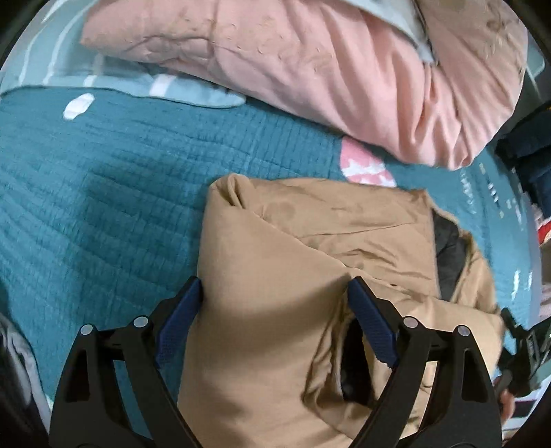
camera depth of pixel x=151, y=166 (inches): 5.1
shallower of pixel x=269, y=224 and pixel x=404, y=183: pixel x=269, y=224
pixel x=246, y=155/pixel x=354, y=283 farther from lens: pixel x=246, y=155
